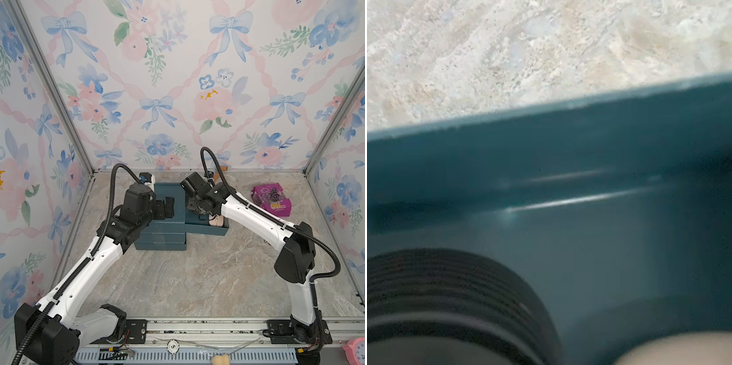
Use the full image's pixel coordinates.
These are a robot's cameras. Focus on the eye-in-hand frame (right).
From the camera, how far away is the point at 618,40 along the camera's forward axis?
0.30 m

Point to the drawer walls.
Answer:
[520, 165]

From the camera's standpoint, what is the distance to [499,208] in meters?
0.13

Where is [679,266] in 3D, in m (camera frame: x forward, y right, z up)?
(0.138, 0.034, -0.022)

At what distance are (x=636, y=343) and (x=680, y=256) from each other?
27 mm

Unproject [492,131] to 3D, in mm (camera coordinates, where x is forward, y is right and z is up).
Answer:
(82, -11, 9)

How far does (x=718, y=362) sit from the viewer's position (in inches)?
4.70

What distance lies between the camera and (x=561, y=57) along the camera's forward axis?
0.30 m

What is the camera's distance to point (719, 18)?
312 millimetres

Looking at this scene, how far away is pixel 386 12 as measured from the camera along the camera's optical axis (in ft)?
0.97

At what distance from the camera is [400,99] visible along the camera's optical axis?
0.930ft

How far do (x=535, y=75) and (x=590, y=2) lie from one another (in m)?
0.06

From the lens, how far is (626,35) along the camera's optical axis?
0.30 m
